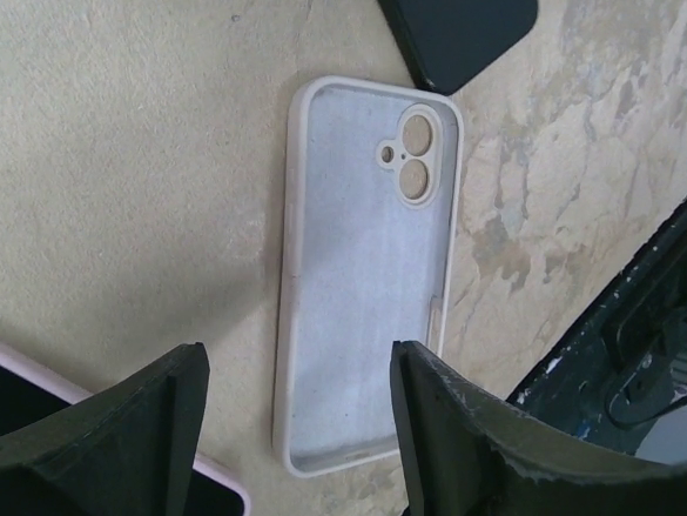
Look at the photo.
Q1. Find the depth of the surface at (491, 59).
[A] 8.5 inches
[B] 1.8 inches
[C] 3.9 inches
[D] 0.8 inches
A1. A

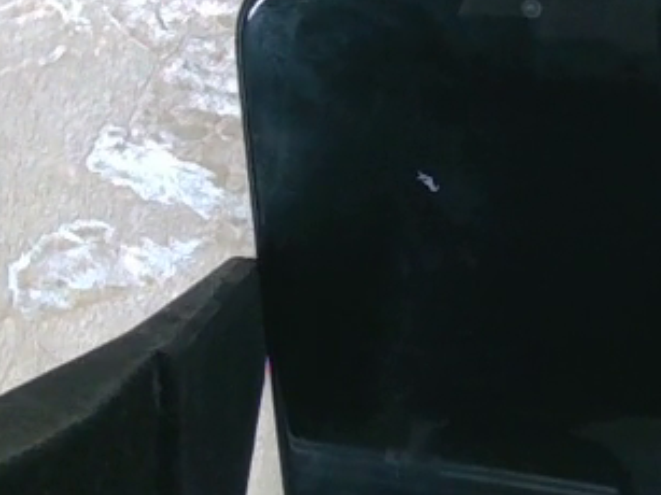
Q2. Find the depth of the surface at (659, 330).
[A] 3.0 inches
[B] 5.6 inches
[C] 1.6 inches
A2. B

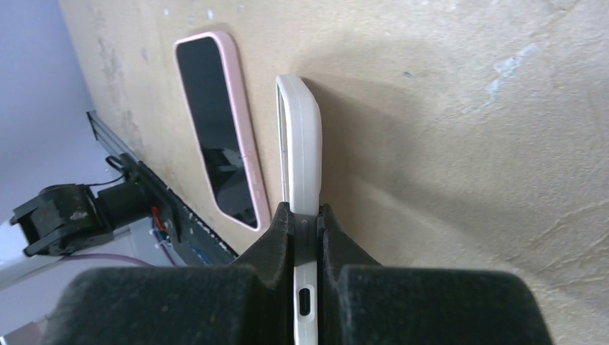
Q3. Find the depth of the surface at (574, 322).
[A] 4.5 inches
[B] 1.9 inches
[C] 7.1 inches
[D] 2.9 inches
A3. A

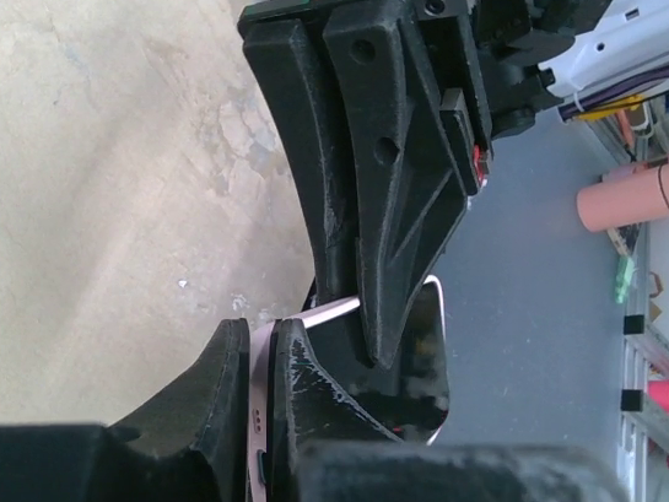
Q4. Find the depth of the surface at (611, 196).
[A] 14.9 inches
[B] 7.6 inches
[C] 29.1 inches
A4. C

